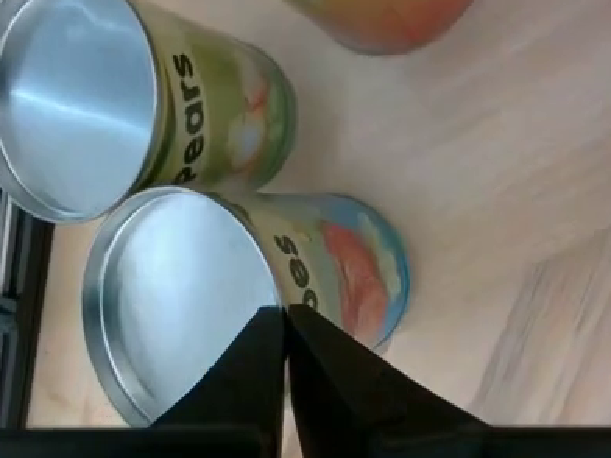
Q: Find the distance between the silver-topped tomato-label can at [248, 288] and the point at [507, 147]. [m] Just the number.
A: 0.118
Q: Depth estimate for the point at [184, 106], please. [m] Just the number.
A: 0.141
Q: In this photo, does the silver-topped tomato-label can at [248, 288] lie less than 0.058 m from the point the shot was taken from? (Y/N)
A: N
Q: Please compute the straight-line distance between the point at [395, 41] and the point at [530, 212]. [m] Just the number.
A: 0.077
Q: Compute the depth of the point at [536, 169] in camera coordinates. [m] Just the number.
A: 0.189
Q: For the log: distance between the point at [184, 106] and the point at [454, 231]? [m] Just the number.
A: 0.113
